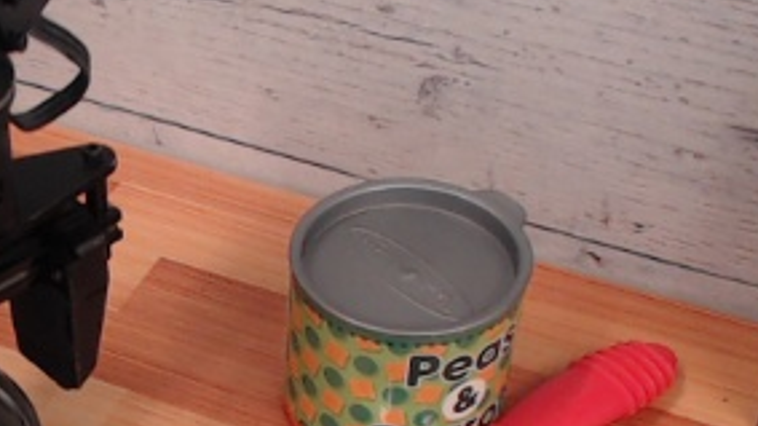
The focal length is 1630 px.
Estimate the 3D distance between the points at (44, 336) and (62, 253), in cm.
3.7
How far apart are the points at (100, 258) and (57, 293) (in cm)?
1.6
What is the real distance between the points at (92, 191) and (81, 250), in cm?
1.9
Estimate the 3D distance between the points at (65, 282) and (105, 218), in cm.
2.3
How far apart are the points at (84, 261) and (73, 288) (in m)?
0.008
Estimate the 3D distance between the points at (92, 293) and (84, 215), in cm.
2.2
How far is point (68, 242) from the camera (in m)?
0.443
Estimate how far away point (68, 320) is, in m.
0.456
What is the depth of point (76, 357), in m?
0.466
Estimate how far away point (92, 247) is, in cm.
44.3
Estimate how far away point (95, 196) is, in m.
0.450
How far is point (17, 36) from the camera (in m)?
0.380
